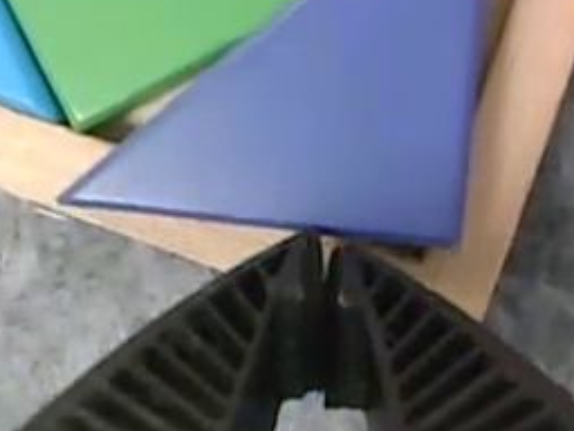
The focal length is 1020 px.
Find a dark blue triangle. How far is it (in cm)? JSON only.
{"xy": [330, 126], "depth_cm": 12.0}
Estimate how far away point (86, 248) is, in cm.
14.1
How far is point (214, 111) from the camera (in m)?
0.122
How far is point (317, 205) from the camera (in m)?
0.119
